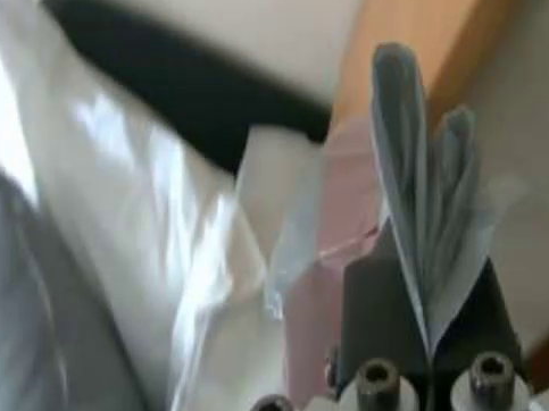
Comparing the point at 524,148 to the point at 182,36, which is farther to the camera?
the point at 182,36

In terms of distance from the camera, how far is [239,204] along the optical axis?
640mm

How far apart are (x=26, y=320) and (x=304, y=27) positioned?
0.402 meters

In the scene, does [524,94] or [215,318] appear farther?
[215,318]

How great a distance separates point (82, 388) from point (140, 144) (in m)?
0.217

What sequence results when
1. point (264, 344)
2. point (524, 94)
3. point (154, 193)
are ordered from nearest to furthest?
point (524, 94) → point (264, 344) → point (154, 193)

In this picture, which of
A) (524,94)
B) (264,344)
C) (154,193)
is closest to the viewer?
(524,94)

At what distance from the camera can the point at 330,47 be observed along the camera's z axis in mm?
708

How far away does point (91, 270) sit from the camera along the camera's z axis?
2.338ft

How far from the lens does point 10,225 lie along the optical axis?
2.204ft

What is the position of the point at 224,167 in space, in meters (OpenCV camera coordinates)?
(-0.064, -0.039, 0.769)

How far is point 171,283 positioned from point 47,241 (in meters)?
0.146

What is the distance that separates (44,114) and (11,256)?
0.446ft

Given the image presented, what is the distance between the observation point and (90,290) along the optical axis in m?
0.712

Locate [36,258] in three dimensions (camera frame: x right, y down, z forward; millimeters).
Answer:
(-261, 44, 673)

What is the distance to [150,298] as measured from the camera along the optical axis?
2.271ft

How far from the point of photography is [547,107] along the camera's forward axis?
0.252 metres

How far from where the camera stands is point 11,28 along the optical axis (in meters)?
0.702

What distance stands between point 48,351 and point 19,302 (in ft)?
0.172

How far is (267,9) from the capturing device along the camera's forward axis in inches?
27.52

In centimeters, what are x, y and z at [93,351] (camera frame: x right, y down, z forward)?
(-20.3, 12.5, 68.2)

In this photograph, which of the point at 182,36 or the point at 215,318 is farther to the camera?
the point at 182,36

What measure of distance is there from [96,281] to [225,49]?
27.3cm
